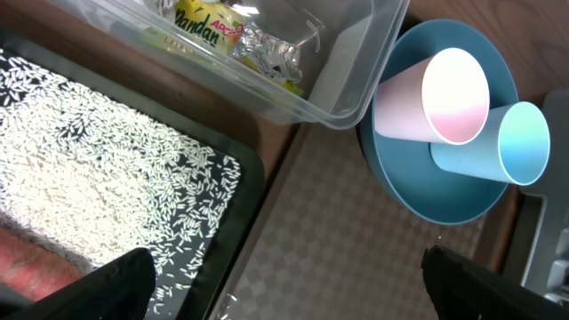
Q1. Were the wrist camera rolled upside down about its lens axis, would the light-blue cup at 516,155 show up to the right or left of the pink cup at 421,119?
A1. left

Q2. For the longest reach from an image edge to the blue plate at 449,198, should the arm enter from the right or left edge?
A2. left

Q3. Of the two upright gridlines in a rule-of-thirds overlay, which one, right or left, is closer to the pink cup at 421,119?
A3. right

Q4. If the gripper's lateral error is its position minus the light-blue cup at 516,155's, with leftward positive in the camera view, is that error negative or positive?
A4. positive

